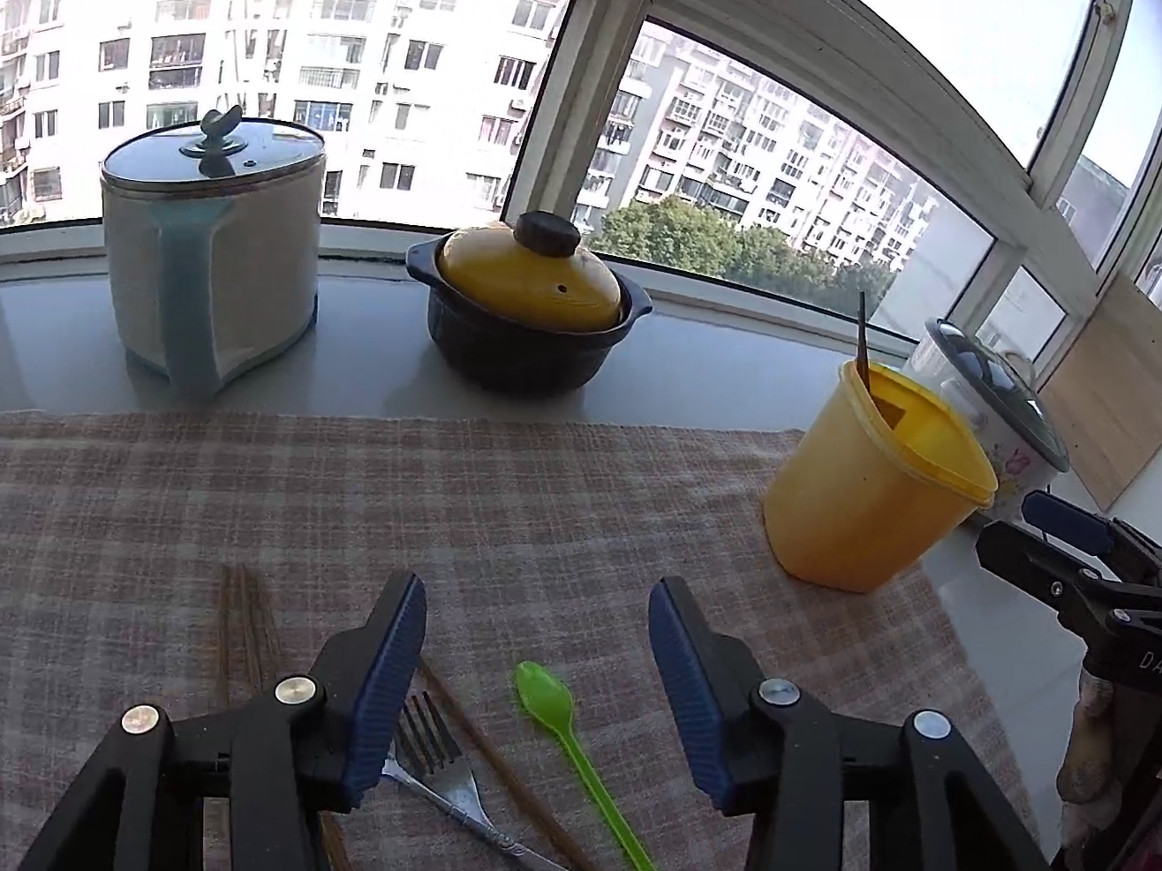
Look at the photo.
The wooden chopstick near column 524, row 797 vs the yellow lid near column 533, row 275, which is nearer the lens?
=> The wooden chopstick.
Need to know how long the yellow lid near column 533, row 275 is before moving on. Use centimetres.
=> Approx. 13.8 cm.
